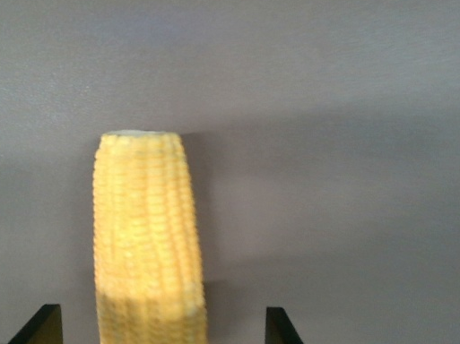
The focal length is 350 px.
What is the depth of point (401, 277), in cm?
18.2
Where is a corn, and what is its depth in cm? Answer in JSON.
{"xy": [150, 304], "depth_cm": 13.4}
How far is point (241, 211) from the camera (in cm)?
17.7
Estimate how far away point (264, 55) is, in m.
0.162
